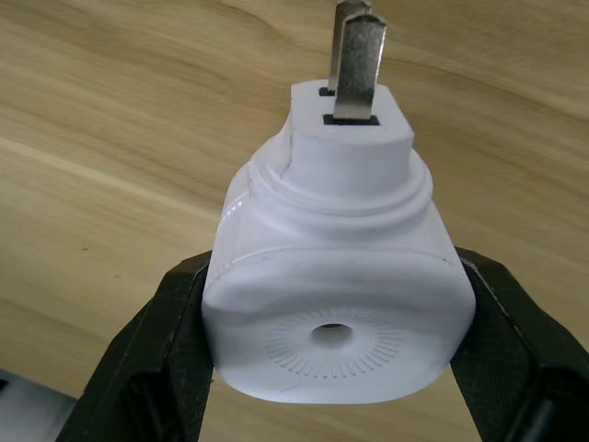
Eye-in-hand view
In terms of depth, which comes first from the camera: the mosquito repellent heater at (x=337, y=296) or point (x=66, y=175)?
mosquito repellent heater at (x=337, y=296)
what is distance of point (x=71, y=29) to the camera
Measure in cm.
14.9
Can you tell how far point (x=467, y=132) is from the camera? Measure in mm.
134
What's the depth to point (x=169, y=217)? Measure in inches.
6.7
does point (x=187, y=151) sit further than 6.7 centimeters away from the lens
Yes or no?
Yes
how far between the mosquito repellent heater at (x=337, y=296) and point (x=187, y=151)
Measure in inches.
4.7
